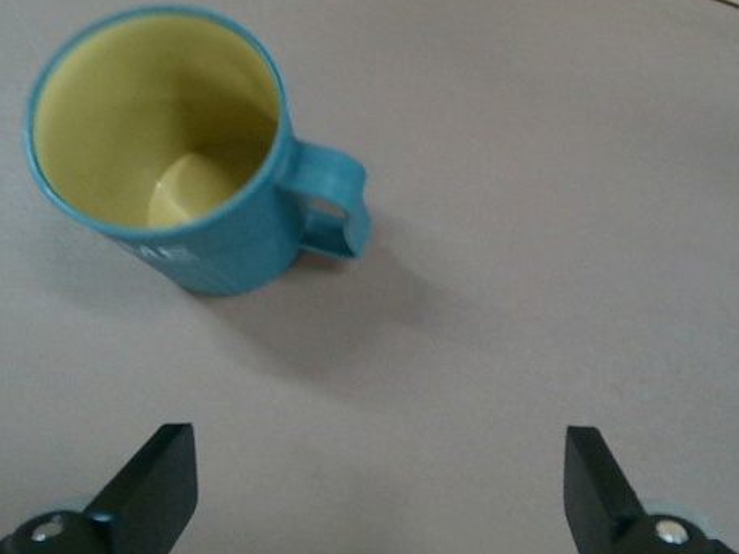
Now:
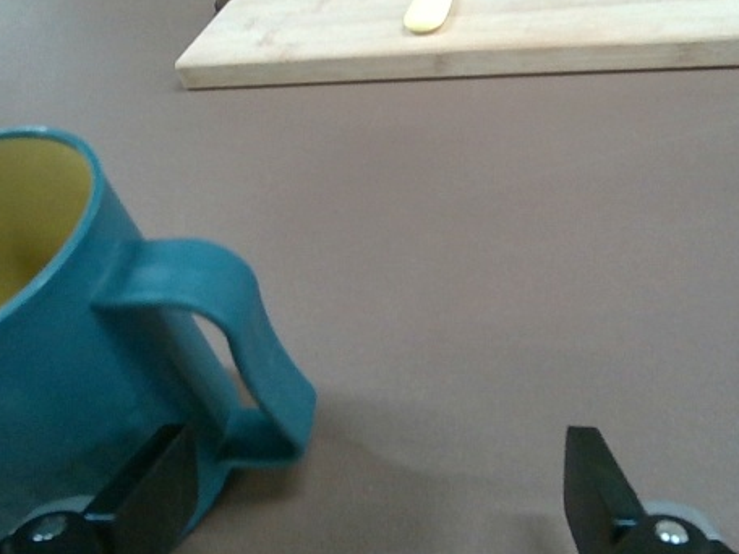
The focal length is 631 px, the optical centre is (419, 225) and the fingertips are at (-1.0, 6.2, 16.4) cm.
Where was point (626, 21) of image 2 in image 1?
out of view
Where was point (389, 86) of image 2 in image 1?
out of view
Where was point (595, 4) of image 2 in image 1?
out of view
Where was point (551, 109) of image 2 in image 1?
[596, 3]
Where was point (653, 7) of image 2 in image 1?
out of view
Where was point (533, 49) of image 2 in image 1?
out of view
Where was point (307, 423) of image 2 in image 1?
[363, 241]
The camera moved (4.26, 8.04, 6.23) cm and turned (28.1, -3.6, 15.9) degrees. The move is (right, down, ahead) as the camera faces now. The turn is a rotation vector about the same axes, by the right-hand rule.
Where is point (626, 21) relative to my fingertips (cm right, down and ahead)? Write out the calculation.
Same point in image 1: out of view, so can't triangulate
Depth by eye: about 30.6 cm
Right of the camera = (x - centre x) * depth / focal length = (626 - 419) * 30.6 / 631 = 10.0 cm
Down from the camera = (y - centre y) * depth / focal length = (21 - 225) * 30.6 / 631 = -9.9 cm
From the fingertips = (right, down, depth) - fingertips = (10.0, -9.9, 30.6) - (-1.0, 6.2, 16.4) = (11.0, -16.1, 14.2) cm
Between the fingers? no
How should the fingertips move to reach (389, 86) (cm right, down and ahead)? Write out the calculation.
Same point in image 1: out of view, so can't triangulate
Depth by eye: about 33.0 cm
Right of the camera = (x - centre x) * depth / focal length = (389 - 419) * 33.0 / 631 = -1.6 cm
Down from the camera = (y - centre y) * depth / focal length = (86 - 225) * 33.0 / 631 = -7.3 cm
From the fingertips = (right, down, depth) - fingertips = (-1.6, -7.3, 33.0) - (-1.0, 6.2, 16.4) = (-0.6, -13.5, 16.6) cm
Between the fingers? no
